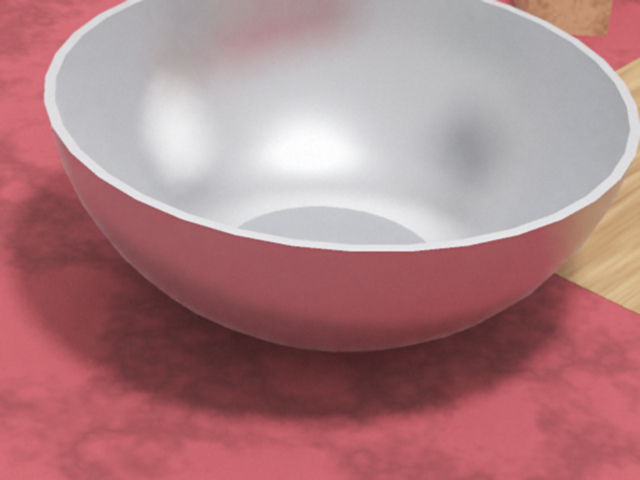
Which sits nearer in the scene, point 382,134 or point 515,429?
point 515,429

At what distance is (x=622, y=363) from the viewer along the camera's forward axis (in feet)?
1.789

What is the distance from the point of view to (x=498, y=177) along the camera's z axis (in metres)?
0.594

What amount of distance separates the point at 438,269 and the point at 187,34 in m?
0.164

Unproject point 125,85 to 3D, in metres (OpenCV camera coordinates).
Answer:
(-0.062, -0.049, 0.583)

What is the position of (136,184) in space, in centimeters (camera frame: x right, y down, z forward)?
(-5.8, -1.7, 57.4)

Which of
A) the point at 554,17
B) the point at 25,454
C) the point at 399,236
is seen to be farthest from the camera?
the point at 554,17

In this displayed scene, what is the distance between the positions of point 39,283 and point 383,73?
0.141m

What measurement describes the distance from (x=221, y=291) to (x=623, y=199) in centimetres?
19.2

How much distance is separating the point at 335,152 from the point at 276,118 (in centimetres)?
2.3

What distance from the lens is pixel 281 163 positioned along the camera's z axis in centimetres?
61.1

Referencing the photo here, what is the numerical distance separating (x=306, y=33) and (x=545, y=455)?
7.23 inches

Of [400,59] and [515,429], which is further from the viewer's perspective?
[400,59]

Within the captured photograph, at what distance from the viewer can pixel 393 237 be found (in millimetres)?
589

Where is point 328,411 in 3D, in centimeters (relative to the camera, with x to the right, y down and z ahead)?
(0.2, 4.9, 51.6)

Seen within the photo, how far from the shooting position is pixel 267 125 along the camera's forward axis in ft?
2.014

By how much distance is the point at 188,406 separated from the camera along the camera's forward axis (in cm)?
51.4

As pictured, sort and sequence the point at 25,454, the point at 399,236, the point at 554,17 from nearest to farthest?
the point at 25,454
the point at 399,236
the point at 554,17

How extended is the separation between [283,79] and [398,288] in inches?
6.23

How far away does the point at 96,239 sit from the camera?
0.585 metres

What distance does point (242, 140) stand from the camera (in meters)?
0.610

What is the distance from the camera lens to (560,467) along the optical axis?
50.2 centimetres

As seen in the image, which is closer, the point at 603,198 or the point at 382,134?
the point at 603,198
